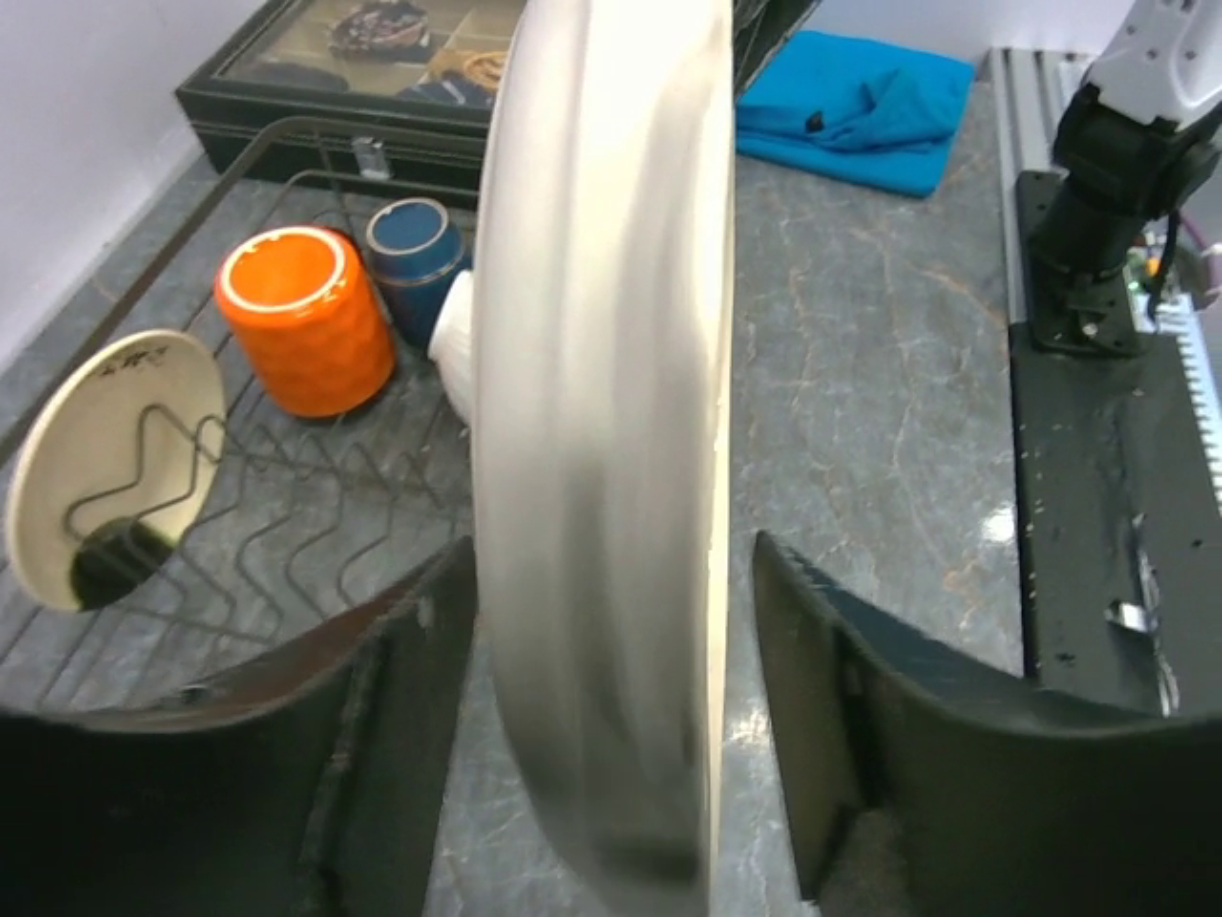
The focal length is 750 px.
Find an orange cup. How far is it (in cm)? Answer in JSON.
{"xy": [294, 291], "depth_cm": 42.7}
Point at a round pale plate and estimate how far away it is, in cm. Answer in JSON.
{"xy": [83, 449], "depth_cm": 36.3}
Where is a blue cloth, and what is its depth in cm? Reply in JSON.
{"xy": [888, 104], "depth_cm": 61.9}
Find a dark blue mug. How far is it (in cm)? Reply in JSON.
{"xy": [417, 247], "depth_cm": 44.8}
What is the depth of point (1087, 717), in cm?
6.1
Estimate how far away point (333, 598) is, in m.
0.435
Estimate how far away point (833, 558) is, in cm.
44.1
